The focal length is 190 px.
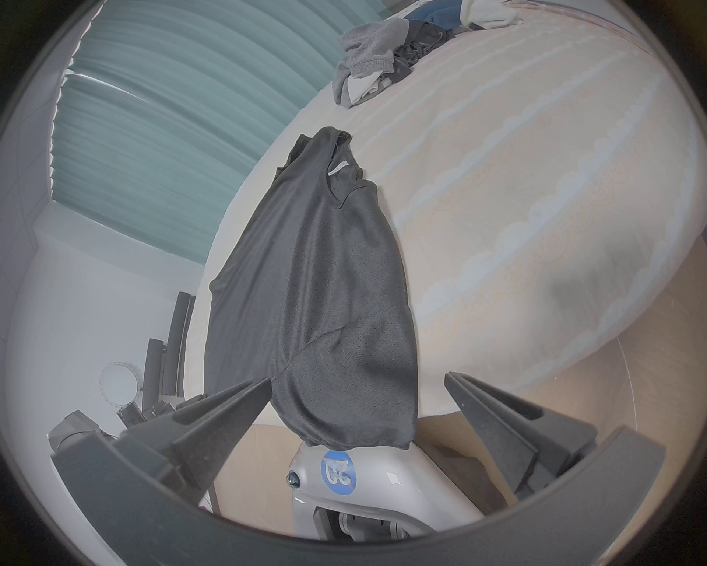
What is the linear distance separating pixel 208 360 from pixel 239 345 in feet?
0.810

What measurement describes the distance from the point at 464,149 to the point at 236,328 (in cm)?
41.6

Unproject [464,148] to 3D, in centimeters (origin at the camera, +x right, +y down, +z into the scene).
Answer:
(9.9, -11.8, 13.1)

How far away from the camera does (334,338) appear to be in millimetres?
154

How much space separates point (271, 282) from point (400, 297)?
8.02 inches

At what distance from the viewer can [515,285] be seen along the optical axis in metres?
0.088

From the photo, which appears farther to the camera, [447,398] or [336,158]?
[336,158]

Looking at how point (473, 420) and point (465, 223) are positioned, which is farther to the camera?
point (465, 223)

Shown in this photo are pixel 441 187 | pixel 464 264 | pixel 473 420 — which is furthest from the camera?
pixel 441 187

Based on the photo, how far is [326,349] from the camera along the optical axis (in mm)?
156

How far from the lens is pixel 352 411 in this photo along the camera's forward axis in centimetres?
13.4

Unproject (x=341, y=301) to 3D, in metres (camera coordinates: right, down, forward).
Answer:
(-0.010, 0.016, 0.165)

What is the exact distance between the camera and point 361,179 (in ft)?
0.694

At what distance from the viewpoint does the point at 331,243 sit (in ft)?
0.656

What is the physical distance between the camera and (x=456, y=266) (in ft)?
0.374

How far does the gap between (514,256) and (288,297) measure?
0.694 ft

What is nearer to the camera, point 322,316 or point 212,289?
point 322,316

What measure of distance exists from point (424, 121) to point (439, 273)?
0.193m

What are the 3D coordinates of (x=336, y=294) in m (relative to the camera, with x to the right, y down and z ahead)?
(-0.015, 0.010, 0.172)

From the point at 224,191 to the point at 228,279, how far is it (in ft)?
5.353

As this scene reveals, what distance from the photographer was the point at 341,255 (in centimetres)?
18.2

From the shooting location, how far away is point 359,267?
16.2cm

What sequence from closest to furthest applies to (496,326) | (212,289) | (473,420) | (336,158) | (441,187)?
(473,420), (496,326), (441,187), (336,158), (212,289)
